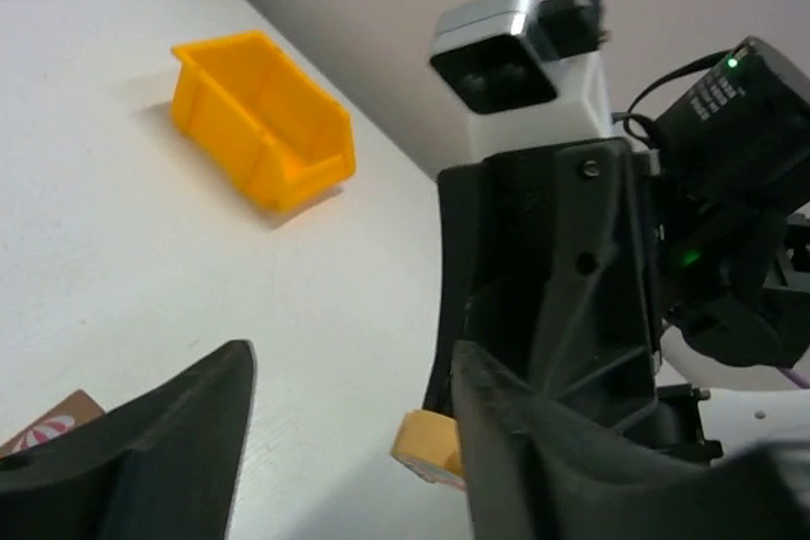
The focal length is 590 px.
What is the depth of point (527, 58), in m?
0.21
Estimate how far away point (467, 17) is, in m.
0.22
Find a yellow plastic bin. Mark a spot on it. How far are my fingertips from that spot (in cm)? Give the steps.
Where the fingertips would meet: at (348, 352), depth ≈ 14.9 cm
Yellow plastic bin: at (285, 116), depth ≈ 66.0 cm
Forward = object depth - fingertip depth = 66.0 - 14.9 = 51.1 cm
Right of the fingertips ≈ -9.1 cm
Down from the fingertips ≈ -20.7 cm
Total distance = sqrt(forward^2 + right^2 + down^2) = sqrt(51.1^2 + (-9.1)^2 + (-20.7)^2) = 55.9 cm
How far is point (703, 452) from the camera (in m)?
0.39
